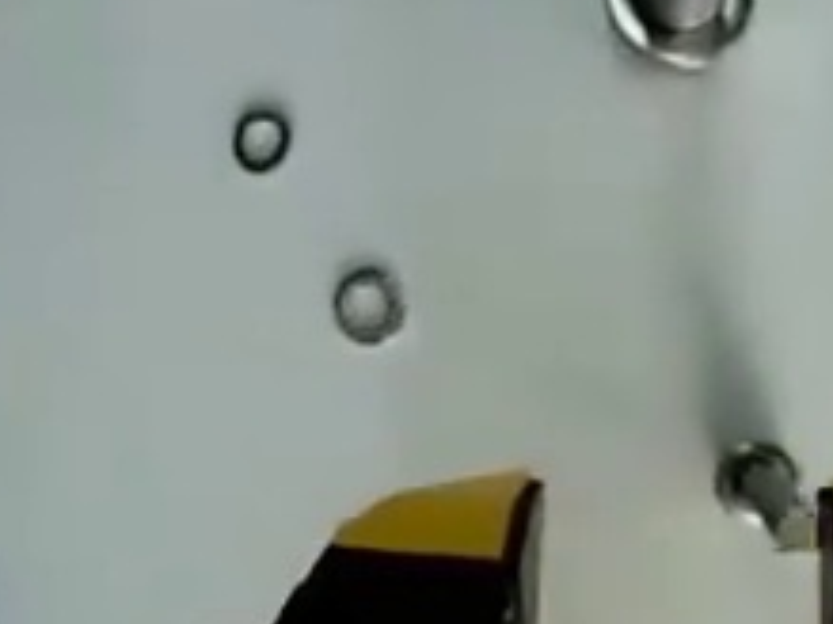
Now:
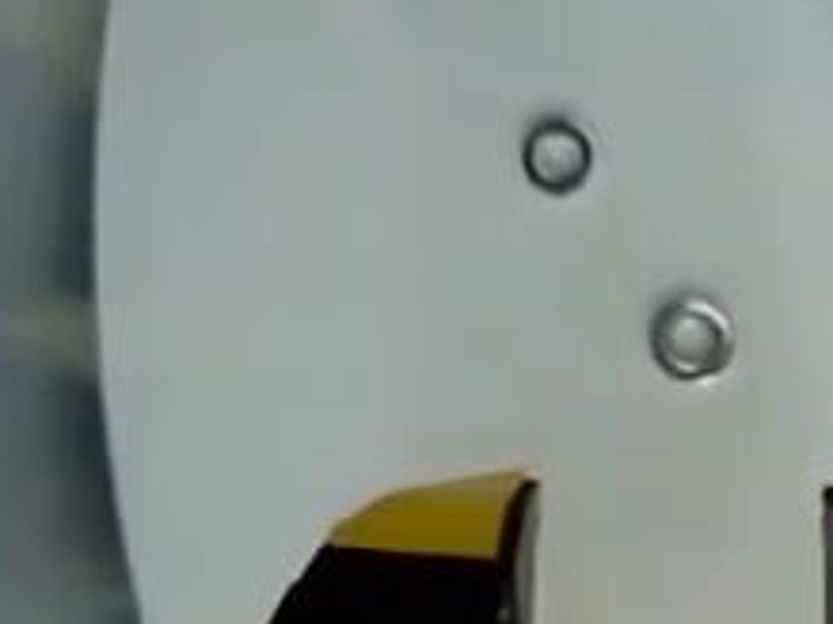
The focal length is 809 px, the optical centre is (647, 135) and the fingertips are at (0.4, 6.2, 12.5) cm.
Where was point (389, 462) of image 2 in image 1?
[166, 448]
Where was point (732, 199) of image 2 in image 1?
[406, 173]
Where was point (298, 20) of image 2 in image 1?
[76, 35]
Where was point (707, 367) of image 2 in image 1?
[382, 333]
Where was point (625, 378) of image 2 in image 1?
[314, 343]
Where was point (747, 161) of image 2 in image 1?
[421, 136]
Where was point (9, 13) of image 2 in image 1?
out of view
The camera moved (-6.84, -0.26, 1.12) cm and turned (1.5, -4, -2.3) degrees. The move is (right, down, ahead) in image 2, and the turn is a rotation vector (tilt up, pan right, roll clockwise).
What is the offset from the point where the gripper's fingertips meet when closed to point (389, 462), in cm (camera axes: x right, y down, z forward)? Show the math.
In image 1: (166, 448)
Lens distortion: too large to triangulate
Depth by eye ~ 17.9 cm
Right of the camera ~ -6.3 cm
Down from the camera ~ 8.0 cm
From the fingertips = (right, down, depth) - fingertips = (-6.3, 8.0, 17.9) - (0.4, 6.2, 12.5) = (-6.7, 1.8, 5.4) cm
Would the fingertips close on that exact spot? no
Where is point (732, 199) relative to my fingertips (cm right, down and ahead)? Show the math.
In image 1: (406, 173)
Lens distortion: small
With the camera's turn undone = (406, 173) rotated by (-1.5, 4, 2.3) degrees = (464, 185)
Parallax in x = 464 - 732 = -268 px
Pixels from centre = 464 - 647 = -183 px
Depth = (focal length * move right - pixels from centre * move ahead) / parallax = (809 * (-6.84) - (-183) * 1.12) / (-268) = (-5533.56 - (-204.96)) / (-268) = -5328.6 / (-268) = 19.9 cm
Right of the camera = (x - centre x) * depth / focal length = (732 - 647) * 19.9 / 809 = 2.1 cm
Down from the camera = (y - centre y) * depth / focal length = (199 - 135) * 19.9 / 809 = 1.6 cm
From the fingertips = (right, down, depth) - fingertips = (2.1, 1.6, 19.9) - (0.4, 6.2, 12.5) = (1.7, -4.6, 7.4) cm
Would the fingertips close on that exact spot? no
